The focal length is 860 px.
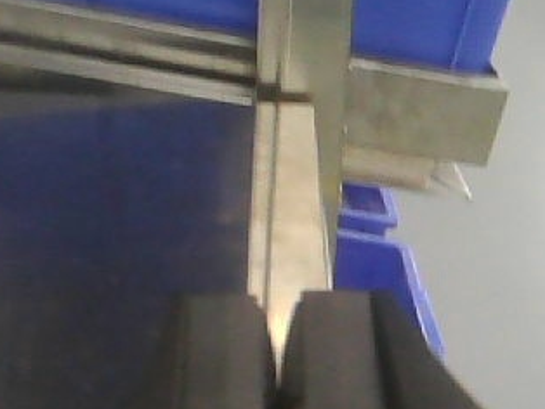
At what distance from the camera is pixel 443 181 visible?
69.8 centimetres

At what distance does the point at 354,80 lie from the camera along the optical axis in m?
0.63

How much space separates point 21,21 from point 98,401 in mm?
372

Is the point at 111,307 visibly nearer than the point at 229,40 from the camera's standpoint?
Yes

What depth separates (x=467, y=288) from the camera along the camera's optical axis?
1737 mm

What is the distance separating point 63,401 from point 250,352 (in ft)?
0.79

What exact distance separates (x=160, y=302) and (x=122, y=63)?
292 millimetres

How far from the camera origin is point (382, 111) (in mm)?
644

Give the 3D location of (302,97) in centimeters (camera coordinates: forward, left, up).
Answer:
(59.6, -2.1, 7.4)

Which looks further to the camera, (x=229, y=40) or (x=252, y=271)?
(x=229, y=40)

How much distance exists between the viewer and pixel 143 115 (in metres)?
0.56

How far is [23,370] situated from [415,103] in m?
0.39

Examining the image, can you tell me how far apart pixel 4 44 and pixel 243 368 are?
557mm

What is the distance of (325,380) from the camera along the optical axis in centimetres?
10.0

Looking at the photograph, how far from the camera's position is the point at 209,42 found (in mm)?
621

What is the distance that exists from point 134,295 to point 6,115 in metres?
0.23

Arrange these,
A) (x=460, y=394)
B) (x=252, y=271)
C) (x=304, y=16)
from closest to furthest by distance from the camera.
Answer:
1. (x=460, y=394)
2. (x=252, y=271)
3. (x=304, y=16)

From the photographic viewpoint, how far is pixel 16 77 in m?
0.59

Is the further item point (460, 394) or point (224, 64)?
point (224, 64)

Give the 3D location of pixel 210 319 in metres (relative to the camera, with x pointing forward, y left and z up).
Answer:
(0.110, 0.008, -0.014)

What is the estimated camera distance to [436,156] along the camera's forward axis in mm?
661

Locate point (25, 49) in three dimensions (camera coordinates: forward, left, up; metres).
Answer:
(0.609, 0.176, 0.111)

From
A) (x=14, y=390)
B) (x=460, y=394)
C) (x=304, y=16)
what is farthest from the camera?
(x=304, y=16)
